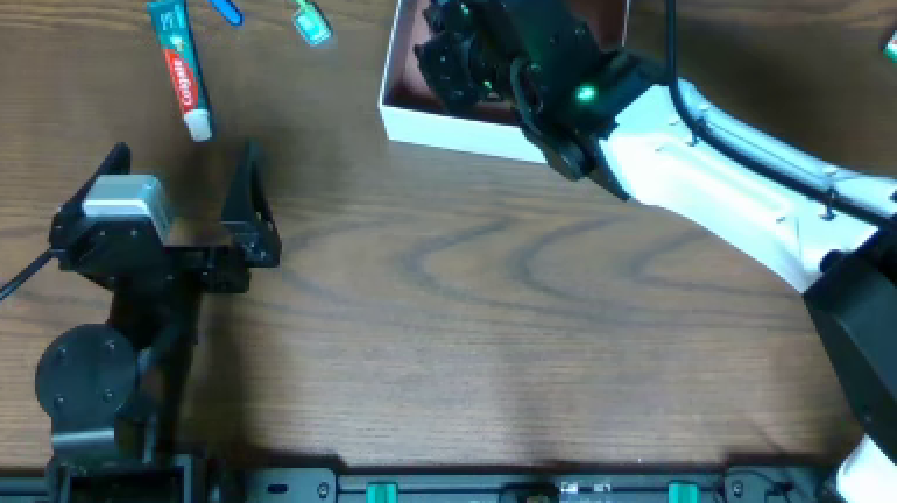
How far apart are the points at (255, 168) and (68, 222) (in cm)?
12.7
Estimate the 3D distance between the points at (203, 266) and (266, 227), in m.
0.067
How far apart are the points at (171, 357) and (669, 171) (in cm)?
34.0
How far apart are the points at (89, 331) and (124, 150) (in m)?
0.189
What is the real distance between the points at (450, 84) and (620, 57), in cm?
16.4
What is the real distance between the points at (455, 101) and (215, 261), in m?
0.212
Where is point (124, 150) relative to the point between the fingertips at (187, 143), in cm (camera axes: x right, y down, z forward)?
-4.6, 0.5, 0.3
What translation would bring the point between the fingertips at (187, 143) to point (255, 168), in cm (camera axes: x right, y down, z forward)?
5.1, 1.7, -1.2
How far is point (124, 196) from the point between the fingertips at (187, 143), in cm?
6.1
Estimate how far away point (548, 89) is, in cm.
67.1
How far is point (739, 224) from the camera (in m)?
0.540
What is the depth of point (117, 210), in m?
0.761
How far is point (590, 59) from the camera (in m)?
0.680
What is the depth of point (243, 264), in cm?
73.6
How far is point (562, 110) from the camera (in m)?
0.643
